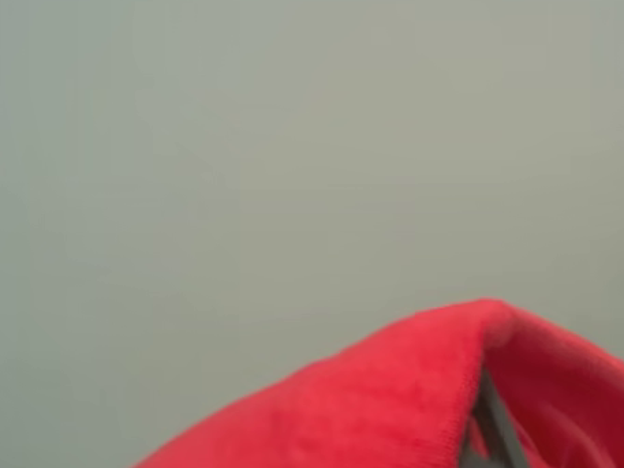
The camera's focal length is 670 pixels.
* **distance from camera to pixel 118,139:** 26.3 in
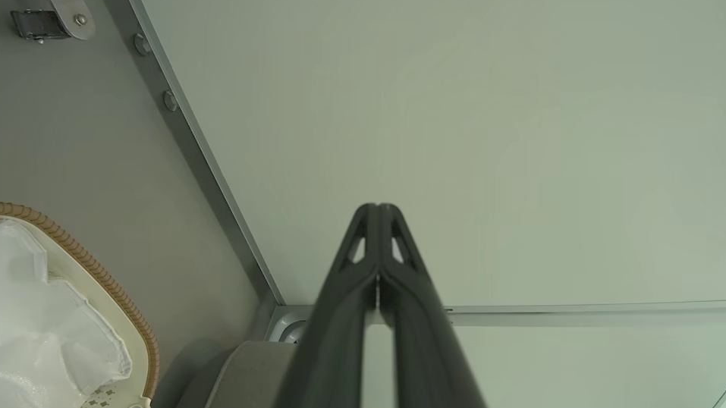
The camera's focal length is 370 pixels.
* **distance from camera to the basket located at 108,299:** 15.8 in
